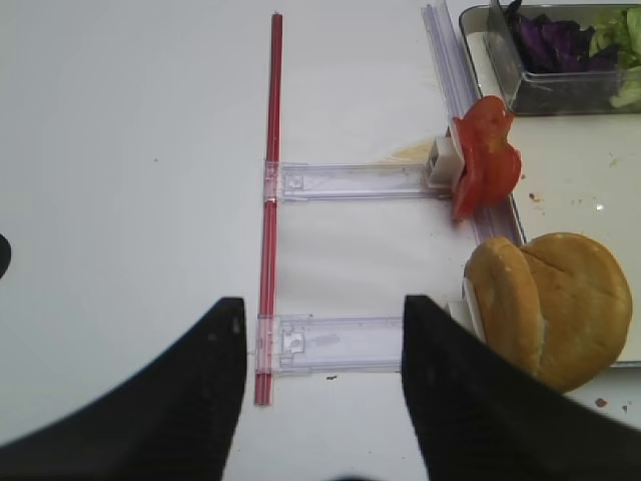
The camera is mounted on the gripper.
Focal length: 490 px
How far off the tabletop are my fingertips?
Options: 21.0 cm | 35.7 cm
21.0 cm
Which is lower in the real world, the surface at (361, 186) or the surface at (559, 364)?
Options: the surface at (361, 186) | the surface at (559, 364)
the surface at (361, 186)
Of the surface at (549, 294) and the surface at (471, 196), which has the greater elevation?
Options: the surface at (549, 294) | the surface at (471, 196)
the surface at (549, 294)
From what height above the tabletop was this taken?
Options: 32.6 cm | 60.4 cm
32.6 cm
